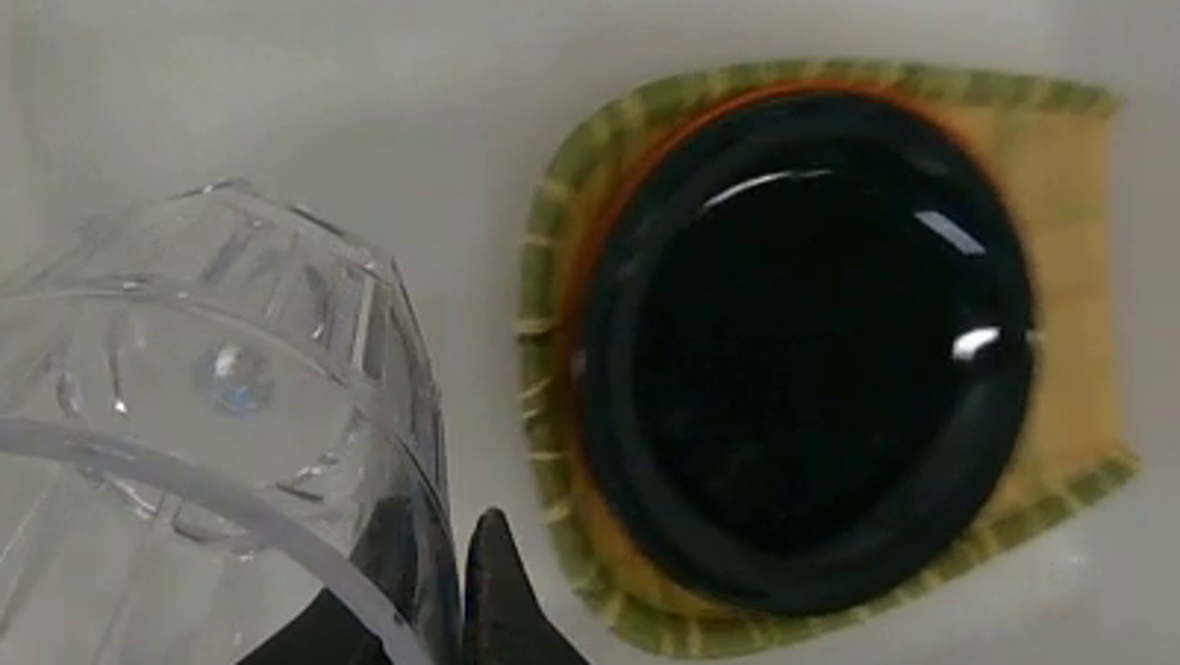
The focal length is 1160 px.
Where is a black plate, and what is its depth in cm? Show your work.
Pixel: (804, 342)
Opposite edges: (760, 607), (853, 94)
Size in pixels = √((853 - 760)² + (607 - 94)²) = 521 px
Actual size ≈ 14.4 cm
Distance from the camera = focal length × actual size / size in pixels = 1160 × 14.4 / 521 = 32.1 cm
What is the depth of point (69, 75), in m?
0.292
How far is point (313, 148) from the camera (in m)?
0.314
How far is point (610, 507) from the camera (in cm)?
31.4
